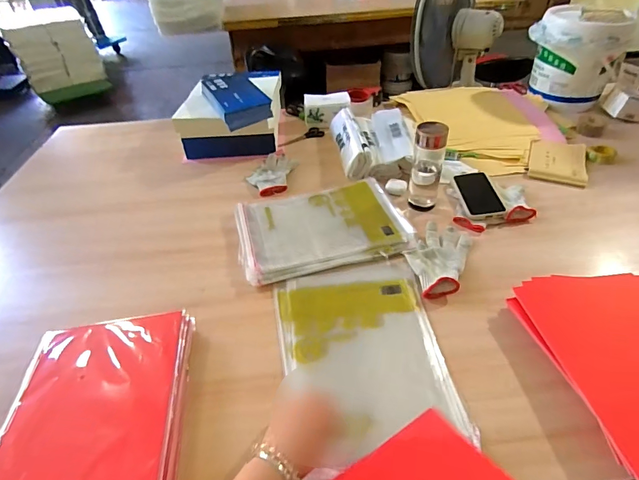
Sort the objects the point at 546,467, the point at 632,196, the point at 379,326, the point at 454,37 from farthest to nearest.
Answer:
the point at 454,37 > the point at 632,196 > the point at 379,326 > the point at 546,467

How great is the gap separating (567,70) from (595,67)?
0.073m

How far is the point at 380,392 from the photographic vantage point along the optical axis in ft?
1.832

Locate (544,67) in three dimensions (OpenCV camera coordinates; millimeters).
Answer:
(703, -538, 1200)

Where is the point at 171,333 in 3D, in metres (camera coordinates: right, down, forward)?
(-0.225, 0.142, 0.584)

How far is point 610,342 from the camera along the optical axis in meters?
0.565

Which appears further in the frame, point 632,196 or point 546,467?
point 632,196

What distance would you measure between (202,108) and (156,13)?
1.566m

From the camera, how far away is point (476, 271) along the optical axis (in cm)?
72.1

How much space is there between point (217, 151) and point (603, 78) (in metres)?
1.186

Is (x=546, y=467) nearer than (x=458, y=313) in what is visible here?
Yes

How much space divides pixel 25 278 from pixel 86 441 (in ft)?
1.365

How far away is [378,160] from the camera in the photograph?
94.9cm

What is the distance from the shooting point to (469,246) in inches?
30.00

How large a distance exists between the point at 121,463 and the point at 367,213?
23.76 inches

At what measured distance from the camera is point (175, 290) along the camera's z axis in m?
0.713

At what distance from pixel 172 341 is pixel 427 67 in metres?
1.427

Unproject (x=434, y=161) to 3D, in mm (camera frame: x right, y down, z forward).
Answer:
(250, -169, 831)

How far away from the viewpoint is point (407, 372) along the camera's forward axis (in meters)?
0.568

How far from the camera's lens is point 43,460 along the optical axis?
0.463 meters

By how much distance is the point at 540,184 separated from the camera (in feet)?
3.007

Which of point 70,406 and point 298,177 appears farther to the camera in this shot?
point 298,177

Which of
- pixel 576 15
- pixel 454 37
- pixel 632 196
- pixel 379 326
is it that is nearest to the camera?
pixel 379 326
